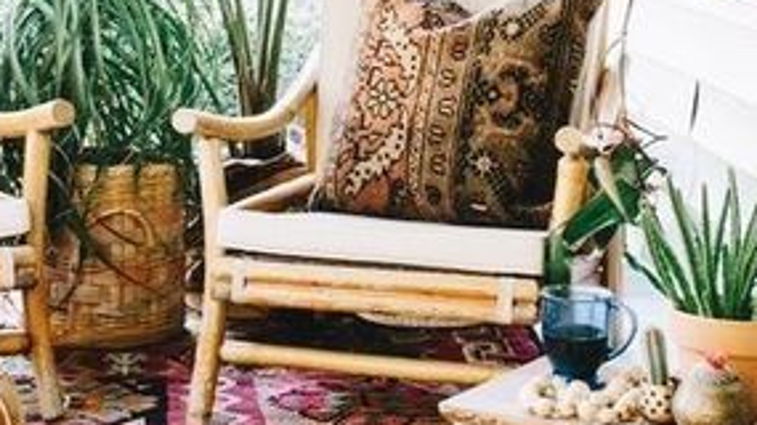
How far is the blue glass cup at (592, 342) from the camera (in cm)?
305.1
